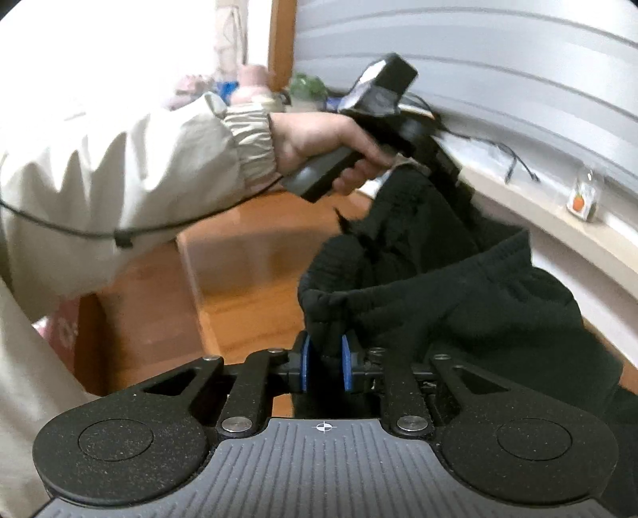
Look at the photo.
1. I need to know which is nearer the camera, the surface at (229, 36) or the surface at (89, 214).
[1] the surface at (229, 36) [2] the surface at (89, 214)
[2]
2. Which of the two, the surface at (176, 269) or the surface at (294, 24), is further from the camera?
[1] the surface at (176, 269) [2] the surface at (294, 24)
[1]
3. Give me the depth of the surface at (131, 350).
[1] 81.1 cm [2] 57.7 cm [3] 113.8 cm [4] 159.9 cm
[3]
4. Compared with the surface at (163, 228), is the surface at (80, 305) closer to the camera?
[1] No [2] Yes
[1]
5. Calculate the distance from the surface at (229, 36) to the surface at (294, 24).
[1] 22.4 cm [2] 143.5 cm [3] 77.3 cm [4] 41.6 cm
[4]
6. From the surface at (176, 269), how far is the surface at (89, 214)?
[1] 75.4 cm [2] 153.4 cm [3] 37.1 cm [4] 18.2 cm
[2]
